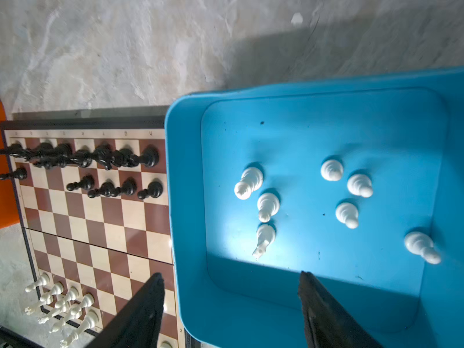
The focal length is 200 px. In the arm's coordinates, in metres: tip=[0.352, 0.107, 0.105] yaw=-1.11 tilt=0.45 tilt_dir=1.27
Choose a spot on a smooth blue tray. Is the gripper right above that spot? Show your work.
Smooth blue tray: at (409, 128)
Going straight down, the gripper lands at: (261, 213)
Error right in the picture ≈ 0.102 m
Error up in the picture ≈ 0.071 m
Picture right, in the arm's axes = (cos(yaw), sin(yaw)) = (cos(-1.11), sin(-1.11)) = (0.445, -0.896)
Picture up, in the arm's axes = (-sin(yaw), cos(yaw)) = (0.896, 0.445)
Move = error right * picture right + error up * picture up = 0.102 * (0.445, -0.896) + 0.071 * (0.896, 0.445) = (0.109, -0.060) m
Target = tip + move = (0.352, 0.107) + (0.109, -0.060) = (0.461, 0.047) m
Distance to move = sqrt(0.109^2 + (-0.060)^2) = 0.124 m
Lined up (within 0.02 m)? 0.124 >= 0.02, so no
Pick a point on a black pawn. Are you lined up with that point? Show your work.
Black pawn: at (85, 184)
Going straight down, the gripper lands at: (261, 213)
Error right in the picture ≈ -0.194 m
Error up in the picture ≈ 0.016 m
Picture right, in the arm's axes = (cos(yaw), sin(yaw)) = (cos(-1.11), sin(-1.11)) = (0.445, -0.896)
Picture up, in the arm's axes = (-sin(yaw), cos(yaw)) = (0.896, 0.445)
Move = error right * picture right + error up * picture up = -0.194 * (0.445, -0.896) + 0.016 * (0.896, 0.445) = (-0.072, 0.181) m
Target = tip + move = (0.352, 0.107) + (-0.072, 0.181) = (0.280, 0.288) m
Distance to move = sqrt((-0.072)^2 + 0.181^2) = 0.195 m
Lined up (within 0.02 m)? 0.195 >= 0.02, so no
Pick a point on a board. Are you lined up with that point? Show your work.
Board: at (99, 242)
Going straight down, the gripper lands at: (261, 213)
Error right in the picture ≈ -0.198 m
Error up in the picture ≈ -0.056 m
Picture right, in the arm's axes = (cos(yaw), sin(yaw)) = (cos(-1.11), sin(-1.11)) = (0.445, -0.896)
Picture up, in the arm's axes = (-sin(yaw), cos(yaw)) = (0.896, 0.445)
Move = error right * picture right + error up * picture up = -0.198 * (0.445, -0.896) + (-0.056) * (0.896, 0.445) = (-0.138, 0.152) m
Target = tip + move = (0.352, 0.107) + (-0.138, 0.152) = (0.214, 0.259) m
Distance to move = sqrt((-0.138)^2 + 0.152^2) = 0.205 m
Lined up (within 0.02 m)? 0.205 >= 0.02, so no
